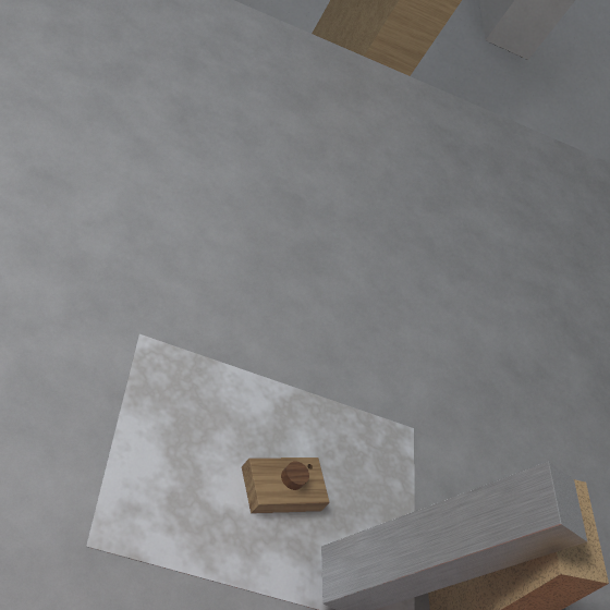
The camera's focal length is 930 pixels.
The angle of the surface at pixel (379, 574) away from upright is 24 deg.
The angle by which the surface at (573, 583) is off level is 90 deg.
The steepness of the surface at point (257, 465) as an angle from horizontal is 1 deg.
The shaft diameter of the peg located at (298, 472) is 0.024 m.
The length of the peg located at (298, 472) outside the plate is 0.012 m.
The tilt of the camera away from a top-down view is 46 deg.
